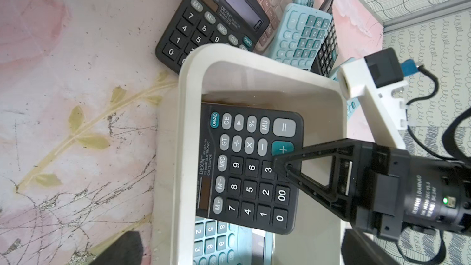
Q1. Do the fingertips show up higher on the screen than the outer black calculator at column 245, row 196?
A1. no

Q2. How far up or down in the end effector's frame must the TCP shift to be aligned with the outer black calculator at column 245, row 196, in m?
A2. 0.081 m down

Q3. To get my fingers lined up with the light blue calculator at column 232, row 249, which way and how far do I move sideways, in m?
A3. 0.014 m to the left

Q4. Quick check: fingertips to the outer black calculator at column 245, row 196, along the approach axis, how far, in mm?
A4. 106 mm

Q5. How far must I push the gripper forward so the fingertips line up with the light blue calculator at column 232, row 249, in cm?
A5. 13.2 cm

